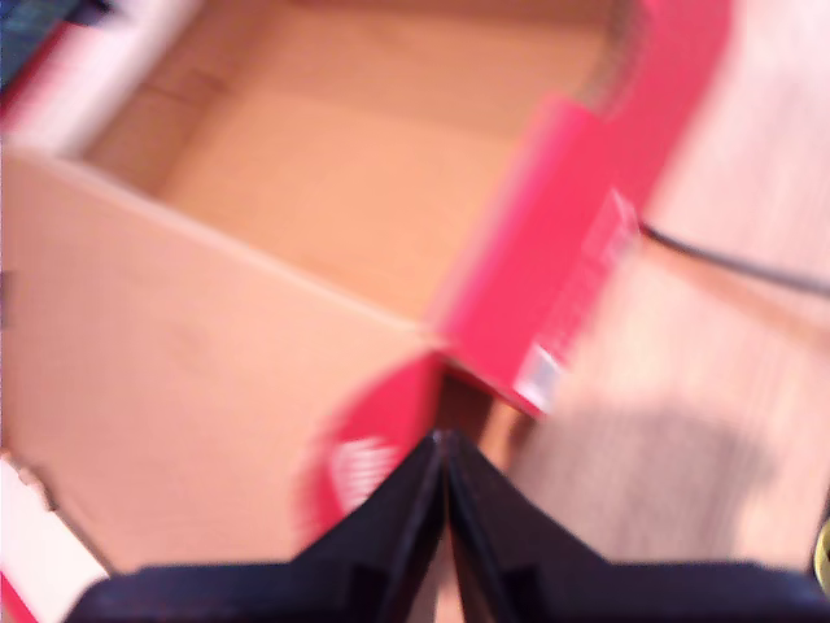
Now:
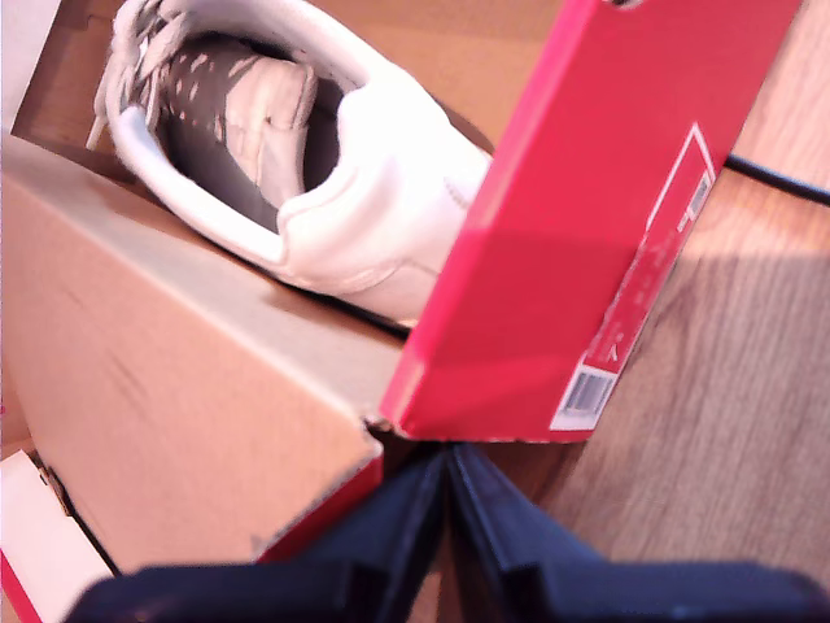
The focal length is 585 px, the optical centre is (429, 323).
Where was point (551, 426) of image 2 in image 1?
[516, 386]
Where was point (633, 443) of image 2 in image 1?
[566, 421]
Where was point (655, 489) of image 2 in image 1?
[580, 453]
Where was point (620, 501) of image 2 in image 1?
[555, 463]
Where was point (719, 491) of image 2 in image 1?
[624, 452]
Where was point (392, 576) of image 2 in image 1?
on the gripper
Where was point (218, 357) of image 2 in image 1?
[308, 296]
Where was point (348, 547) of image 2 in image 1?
on the gripper
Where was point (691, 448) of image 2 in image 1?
[606, 423]
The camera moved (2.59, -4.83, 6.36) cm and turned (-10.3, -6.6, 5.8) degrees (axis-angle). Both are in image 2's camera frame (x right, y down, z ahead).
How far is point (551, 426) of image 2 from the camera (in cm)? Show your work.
Match in image 1: (516, 386)
Lens distortion: small
Corrected for the turn = (516, 386) rotated by (10.3, 6.6, -5.8) degrees = (587, 268)
Parallax in y = 268 - 426 = -158 px
Pixels from centre = 268 - 323 = -55 px
Depth = (focal length * move down - pixels from centre * move ahead) / parallax = (585 * (-4.83) - (-55) * 6.36) / (-158) = (-2825.55 - (-349.8)) / (-158) = -2475.75 / (-158) = 15.7 cm
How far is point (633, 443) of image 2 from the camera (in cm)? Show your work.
Match in image 1: (566, 421)
Lens distortion: small
Corrected for the turn = (566, 421) rotated by (10.3, 6.6, -5.8) degrees = (642, 298)
Parallax in y = 298 - 443 = -145 px
Pixels from centre = 298 - 323 = -25 px
Depth = (focal length * move down - pixels from centre * move ahead) / parallax = (585 * (-4.83) - (-25) * 6.36) / (-145) = (-2825.55 - (-159)) / (-145) = -2666.55 / (-145) = 18.4 cm
